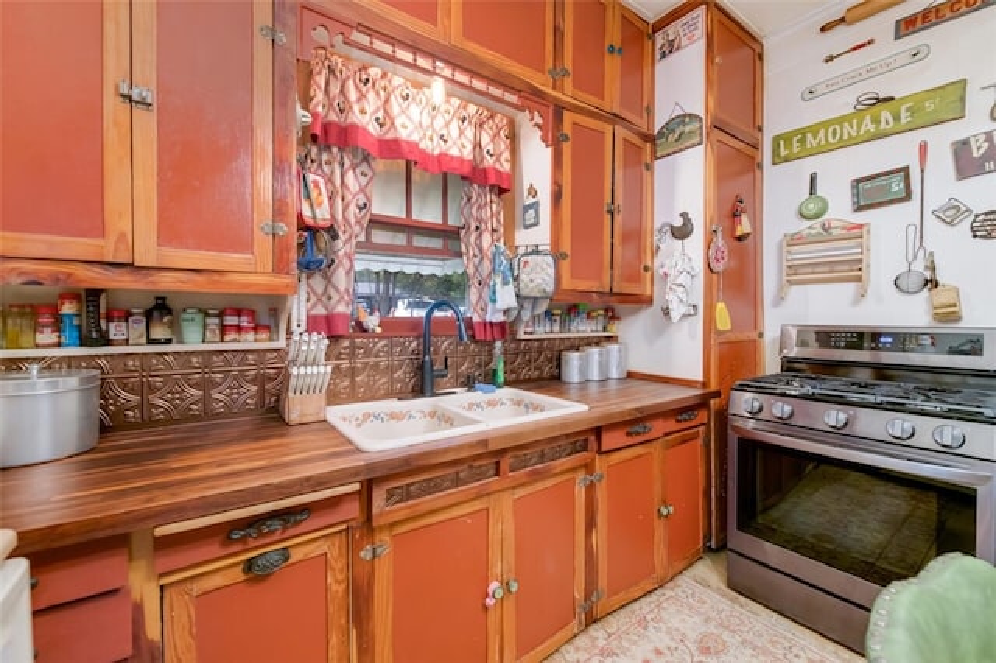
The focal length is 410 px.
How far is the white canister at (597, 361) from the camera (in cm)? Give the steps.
Edges: (596, 345), (596, 381)
Real span ≈ 20.4 cm
Span in pixels = 381 - 345 = 36 px
Distance from the camera = focal length · real span / span in pixels = 410 · 20.4 / 36 = 232.3 cm
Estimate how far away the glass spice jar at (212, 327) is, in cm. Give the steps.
Edges: (212, 308), (212, 343)
Real span ≈ 11.7 cm
Span in pixels = 343 - 308 = 35 px
Distance from the camera = focal length · real span / span in pixels = 410 · 11.7 / 35 = 137.1 cm
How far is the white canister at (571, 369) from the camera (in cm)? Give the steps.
Edges: (573, 349), (573, 384)
Real span ≈ 19.0 cm
Span in pixels = 384 - 349 = 35 px
Distance from the camera = focal length · real span / span in pixels = 410 · 19.0 / 35 = 222.6 cm
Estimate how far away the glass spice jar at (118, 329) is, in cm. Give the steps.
Edges: (116, 308), (118, 345)
Real span ≈ 11.2 cm
Span in pixels = √((118 - 116)² + (345 - 308)²) = 37 px
Distance from the camera = focal length · real span / span in pixels = 410 · 11.2 / 37 = 124.1 cm
